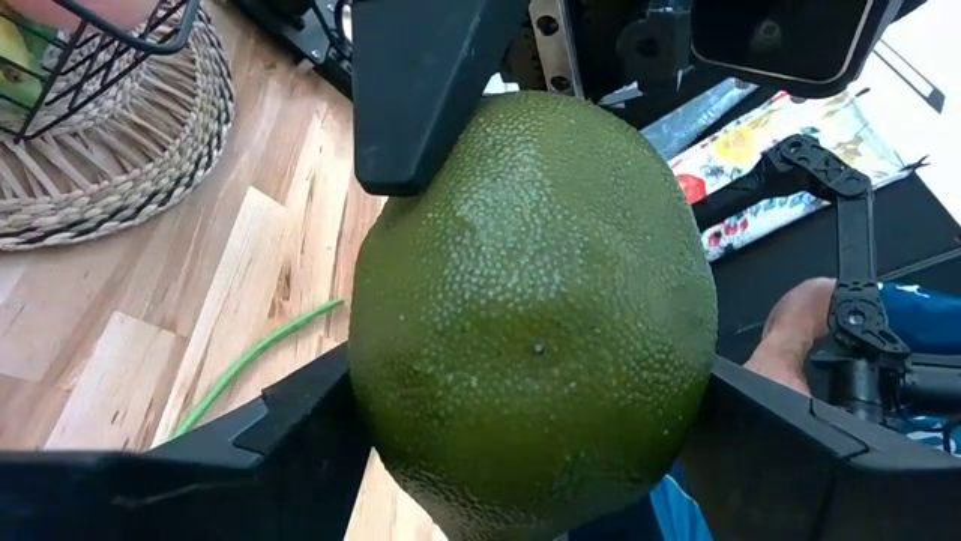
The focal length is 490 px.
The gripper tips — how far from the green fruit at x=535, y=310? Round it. 4 centimeters
